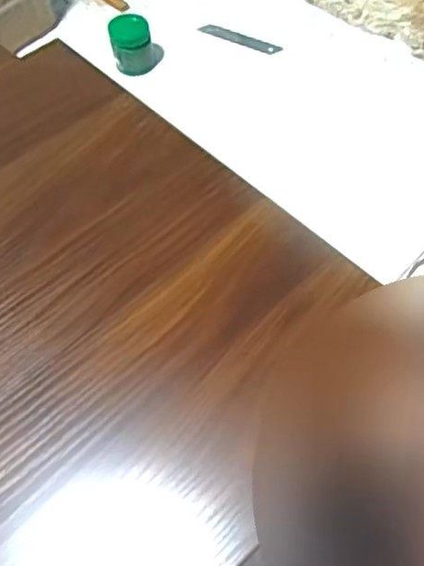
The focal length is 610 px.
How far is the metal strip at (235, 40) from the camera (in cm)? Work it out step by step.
Endpoints: (200, 27), (278, 52)
Physical size: about 8.8 cm
Size in the image = sqrt((278 - 200)^2 + (52 - 27)^2) = 82 px
Distance = focal length * physical size / size in the image = 610 * 8.8 / 82 = 65.5 cm
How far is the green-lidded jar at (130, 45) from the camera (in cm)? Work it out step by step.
Endpoints: (126, 13), (136, 75)
Physical size: about 6.3 cm
Size in the image = sqrt((136 - 126)^2 + (75 - 13)^2) = 63 px
Distance = focal length * physical size / size in the image = 610 * 6.3 / 63 = 61.0 cm
